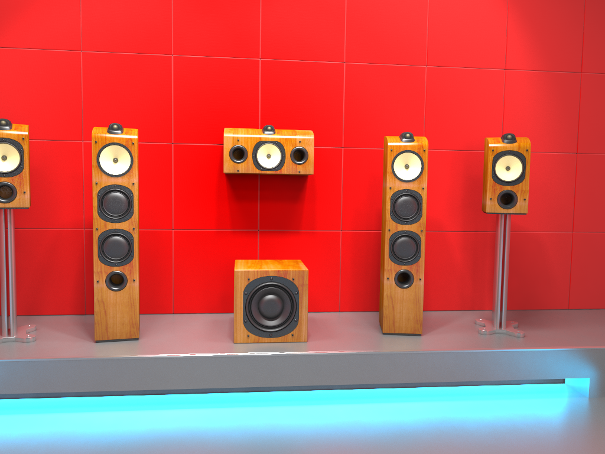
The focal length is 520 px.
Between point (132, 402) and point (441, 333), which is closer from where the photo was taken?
point (132, 402)

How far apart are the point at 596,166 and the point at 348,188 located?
63.2 inches

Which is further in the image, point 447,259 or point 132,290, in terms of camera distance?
point 447,259

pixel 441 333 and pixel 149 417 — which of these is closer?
pixel 149 417

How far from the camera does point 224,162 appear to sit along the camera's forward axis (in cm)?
284

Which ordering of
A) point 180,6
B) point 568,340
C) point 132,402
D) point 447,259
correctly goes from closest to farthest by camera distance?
point 132,402
point 568,340
point 180,6
point 447,259

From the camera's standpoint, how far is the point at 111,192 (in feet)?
8.12

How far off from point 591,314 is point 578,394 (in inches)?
32.0

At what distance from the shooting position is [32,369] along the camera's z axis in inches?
89.2

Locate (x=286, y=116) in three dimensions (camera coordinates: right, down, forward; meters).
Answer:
(-0.09, -0.65, 3.09)

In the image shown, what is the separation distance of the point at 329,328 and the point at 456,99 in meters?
1.59

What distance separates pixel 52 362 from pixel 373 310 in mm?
1801

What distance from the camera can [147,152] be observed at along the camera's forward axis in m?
3.02

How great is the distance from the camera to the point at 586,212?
11.0 ft

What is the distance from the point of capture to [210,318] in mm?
3014

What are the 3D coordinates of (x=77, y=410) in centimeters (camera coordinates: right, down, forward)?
(-100, 82, 234)

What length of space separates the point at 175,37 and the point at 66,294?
1.60m

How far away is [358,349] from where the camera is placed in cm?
247

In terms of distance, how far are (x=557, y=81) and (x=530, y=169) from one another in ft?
1.87

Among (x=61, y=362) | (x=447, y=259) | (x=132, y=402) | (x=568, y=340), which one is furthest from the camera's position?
(x=447, y=259)

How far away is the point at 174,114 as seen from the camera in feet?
9.90

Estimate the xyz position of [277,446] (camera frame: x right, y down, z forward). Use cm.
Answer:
(-10, 86, 205)

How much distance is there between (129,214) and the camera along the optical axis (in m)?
2.51
